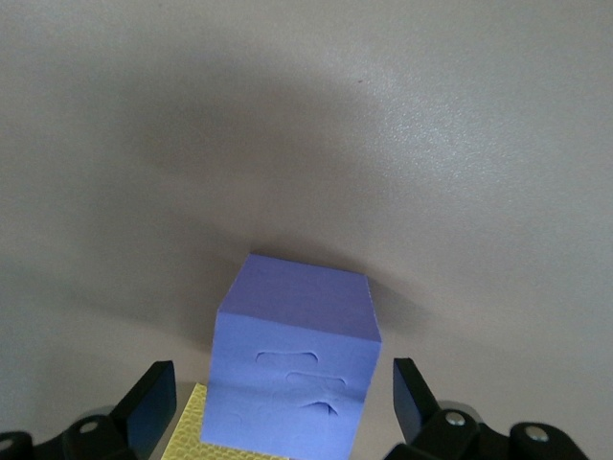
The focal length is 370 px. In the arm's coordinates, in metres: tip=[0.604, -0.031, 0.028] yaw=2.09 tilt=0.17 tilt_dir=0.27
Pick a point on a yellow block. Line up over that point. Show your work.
Yellow block: at (184, 446)
Going straight down, the gripper lands at: (284, 366)
Gap right in the picture ≈ -0.048 m
Gap up in the picture ≈ -0.041 m
Picture right, in the arm's axes = (cos(yaw), sin(yaw)) = (cos(2.09), sin(2.09)) = (-0.496, 0.868)
Picture up, in the arm's axes = (-sin(yaw), cos(yaw)) = (-0.868, -0.496)
Move = gap right × picture right + gap up × picture up = -0.048 × (-0.496, 0.868) + (-0.041) × (-0.868, -0.496) = (0.059, -0.021) m
New position = tip + move = (0.604, -0.031) + (0.059, -0.021) = (0.663, -0.052) m
Length of the move = √(0.059² + (-0.021)²) = 0.063 m
Lined up before moving (within 0.02 m)? 0.063 ≥ 0.02, so no
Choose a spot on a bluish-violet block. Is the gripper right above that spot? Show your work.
Bluish-violet block: at (297, 342)
Going straight down, the gripper lands at: (284, 366)
Gap right in the picture ≈ 0.008 m
Gap up in the picture ≈ 0.028 m
Picture right, in the arm's axes = (cos(yaw), sin(yaw)) = (cos(2.09), sin(2.09)) = (-0.496, 0.868)
Picture up, in the arm's axes = (-sin(yaw), cos(yaw)) = (-0.868, -0.496)
Move = gap right × picture right + gap up × picture up = 0.008 × (-0.496, 0.868) + 0.028 × (-0.868, -0.496) = (-0.028, -0.007) m
New position = tip + move = (0.604, -0.031) + (-0.028, -0.007) = (0.576, -0.038) m
Length of the move = √((-0.028)² + (-0.007)²) = 0.029 m
Lined up (within 0.02 m)? 0.029 ≥ 0.02, so no
